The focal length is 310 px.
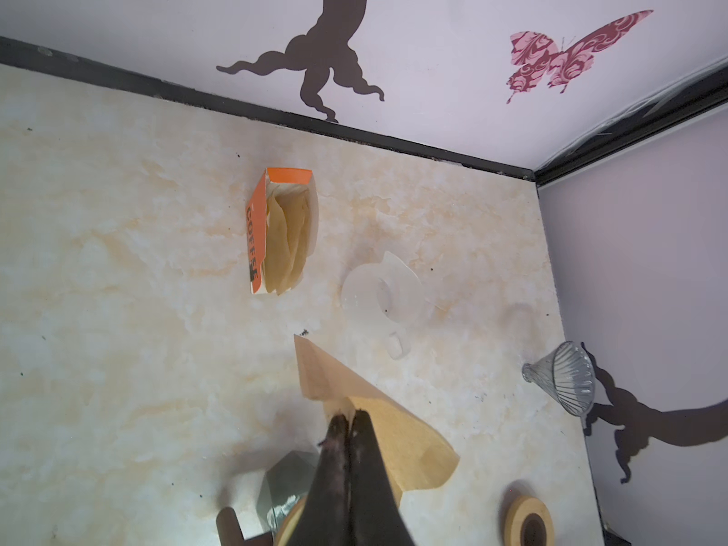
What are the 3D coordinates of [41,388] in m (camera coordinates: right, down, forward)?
(-0.314, 0.106, 0.284)

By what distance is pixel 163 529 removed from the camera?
31.2 cm

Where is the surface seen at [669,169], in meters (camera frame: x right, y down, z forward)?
(0.557, -0.178, 0.581)

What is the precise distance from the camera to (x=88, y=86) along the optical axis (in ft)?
1.118

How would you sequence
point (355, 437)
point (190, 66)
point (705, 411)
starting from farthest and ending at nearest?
1. point (705, 411)
2. point (190, 66)
3. point (355, 437)

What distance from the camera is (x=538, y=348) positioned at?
0.633 metres

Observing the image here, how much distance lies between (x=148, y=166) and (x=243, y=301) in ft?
0.640

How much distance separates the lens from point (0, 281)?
0.920ft

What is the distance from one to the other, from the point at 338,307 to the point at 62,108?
1.318 feet

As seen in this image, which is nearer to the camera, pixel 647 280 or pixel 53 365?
pixel 53 365

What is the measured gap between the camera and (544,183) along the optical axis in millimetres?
768

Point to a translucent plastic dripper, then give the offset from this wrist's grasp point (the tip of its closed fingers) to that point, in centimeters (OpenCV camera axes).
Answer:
[381, 295], offset (3.3, -1.6, 38.5)

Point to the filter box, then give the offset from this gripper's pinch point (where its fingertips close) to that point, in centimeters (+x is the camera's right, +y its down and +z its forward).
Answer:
[256, 237], offset (-12.1, -8.7, 25.9)

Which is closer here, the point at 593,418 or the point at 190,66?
the point at 190,66

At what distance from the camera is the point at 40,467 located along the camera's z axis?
276 millimetres

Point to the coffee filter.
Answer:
(416,449)

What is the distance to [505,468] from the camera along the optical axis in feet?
1.770

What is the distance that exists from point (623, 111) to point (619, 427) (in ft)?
1.941

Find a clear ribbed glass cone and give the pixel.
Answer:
(563, 382)

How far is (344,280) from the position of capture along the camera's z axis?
1.500 feet

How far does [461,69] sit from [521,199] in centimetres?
33.4
